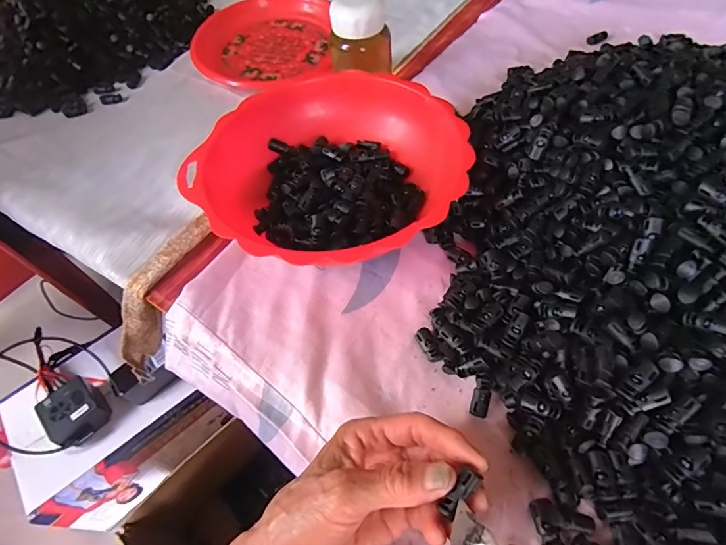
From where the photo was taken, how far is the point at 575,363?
0.28 m

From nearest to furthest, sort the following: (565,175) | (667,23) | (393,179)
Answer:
(565,175)
(393,179)
(667,23)

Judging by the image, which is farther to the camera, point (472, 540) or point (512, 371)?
point (512, 371)

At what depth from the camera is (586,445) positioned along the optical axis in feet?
0.88

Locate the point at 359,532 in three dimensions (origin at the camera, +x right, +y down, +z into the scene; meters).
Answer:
(-0.002, 0.149, 0.238)

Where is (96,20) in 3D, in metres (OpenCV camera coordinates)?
(-0.377, -0.358, 0.591)

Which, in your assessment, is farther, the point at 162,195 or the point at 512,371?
the point at 162,195

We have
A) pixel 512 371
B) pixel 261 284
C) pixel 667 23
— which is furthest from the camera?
pixel 667 23

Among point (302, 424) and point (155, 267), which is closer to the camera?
point (302, 424)

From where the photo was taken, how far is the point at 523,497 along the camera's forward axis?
27.3 cm

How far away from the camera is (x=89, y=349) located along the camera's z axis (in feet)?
2.42

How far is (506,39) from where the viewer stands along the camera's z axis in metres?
0.58

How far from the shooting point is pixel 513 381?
0.29 metres

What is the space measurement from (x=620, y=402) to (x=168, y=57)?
697 millimetres

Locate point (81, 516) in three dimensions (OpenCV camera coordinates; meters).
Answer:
(-0.448, 0.387, 0.663)

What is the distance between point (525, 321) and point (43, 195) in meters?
0.53

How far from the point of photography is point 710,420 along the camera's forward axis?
250mm

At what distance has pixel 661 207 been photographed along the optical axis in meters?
0.32

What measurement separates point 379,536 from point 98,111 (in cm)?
60.8

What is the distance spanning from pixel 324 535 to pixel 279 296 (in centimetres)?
20.8

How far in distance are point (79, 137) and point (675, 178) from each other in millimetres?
646

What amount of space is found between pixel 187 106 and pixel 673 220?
0.56m

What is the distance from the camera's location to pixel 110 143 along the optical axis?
52.2 centimetres
